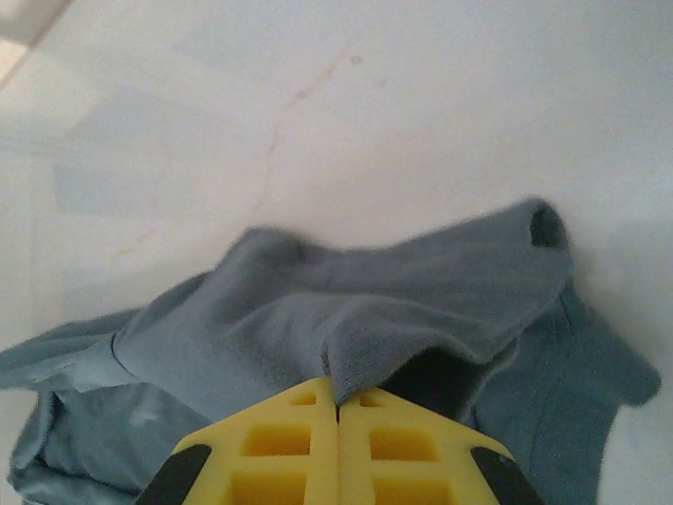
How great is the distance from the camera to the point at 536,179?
177 mm

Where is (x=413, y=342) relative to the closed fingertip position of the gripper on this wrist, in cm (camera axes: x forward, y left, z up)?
(0.7, -1.8, 1.2)

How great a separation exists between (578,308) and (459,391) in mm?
69

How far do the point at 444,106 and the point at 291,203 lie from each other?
10.8 centimetres

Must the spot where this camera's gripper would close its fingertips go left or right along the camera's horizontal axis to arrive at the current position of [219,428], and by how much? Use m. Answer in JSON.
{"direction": "left", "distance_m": 0.021}

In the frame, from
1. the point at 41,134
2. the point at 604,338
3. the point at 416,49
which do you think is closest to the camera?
the point at 604,338

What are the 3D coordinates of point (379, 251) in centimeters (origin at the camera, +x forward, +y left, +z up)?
(21.9, -2.4, 0.0)

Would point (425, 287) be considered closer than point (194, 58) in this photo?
Yes

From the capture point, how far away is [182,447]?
0.208 feet

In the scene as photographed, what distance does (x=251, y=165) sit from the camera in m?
0.281

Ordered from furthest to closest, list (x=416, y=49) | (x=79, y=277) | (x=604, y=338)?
1. (x=79, y=277)
2. (x=416, y=49)
3. (x=604, y=338)

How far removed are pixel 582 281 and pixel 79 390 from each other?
0.428m

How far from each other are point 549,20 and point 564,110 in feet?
0.130

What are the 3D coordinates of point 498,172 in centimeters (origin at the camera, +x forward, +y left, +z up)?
(18.6, -7.4, 3.6)

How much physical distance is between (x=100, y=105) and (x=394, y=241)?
14.02 inches

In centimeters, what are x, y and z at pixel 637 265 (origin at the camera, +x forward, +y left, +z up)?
(15.7, -11.6, -0.5)

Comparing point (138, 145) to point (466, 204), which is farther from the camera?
point (138, 145)

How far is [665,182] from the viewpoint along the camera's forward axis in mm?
152

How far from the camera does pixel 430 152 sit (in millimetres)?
206

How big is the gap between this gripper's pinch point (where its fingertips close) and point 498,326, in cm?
8.3

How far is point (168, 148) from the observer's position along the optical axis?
34.0 cm

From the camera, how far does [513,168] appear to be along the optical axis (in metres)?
0.183

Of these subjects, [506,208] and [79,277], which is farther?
[79,277]

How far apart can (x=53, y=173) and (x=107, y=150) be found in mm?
136

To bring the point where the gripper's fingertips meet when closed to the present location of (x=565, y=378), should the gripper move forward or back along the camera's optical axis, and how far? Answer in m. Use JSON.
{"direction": "forward", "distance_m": 0.070}

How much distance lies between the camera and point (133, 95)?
372mm

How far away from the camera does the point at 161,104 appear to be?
0.345 meters
